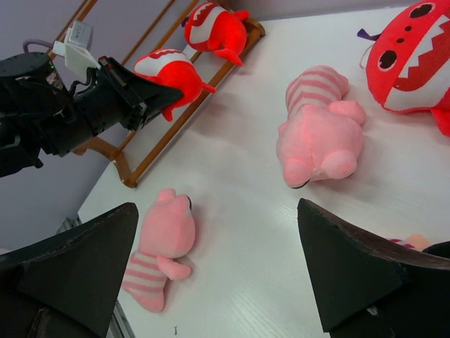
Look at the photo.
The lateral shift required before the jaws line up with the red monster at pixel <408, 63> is 8.1 inches right.
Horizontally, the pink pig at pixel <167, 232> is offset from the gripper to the left.
